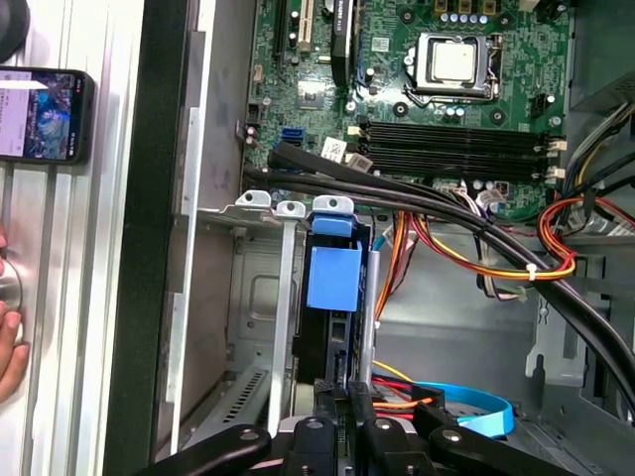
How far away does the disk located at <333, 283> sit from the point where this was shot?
Estimated at 16.6 centimeters.
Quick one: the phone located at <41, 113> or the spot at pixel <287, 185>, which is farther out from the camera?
The phone located at <41, 113>, by depth.
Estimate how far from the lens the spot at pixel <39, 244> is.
Roughly 34.1 centimeters.
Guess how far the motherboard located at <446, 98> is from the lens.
The depth is 30.5 centimeters.
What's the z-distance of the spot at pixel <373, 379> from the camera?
Around 19.9 centimeters.
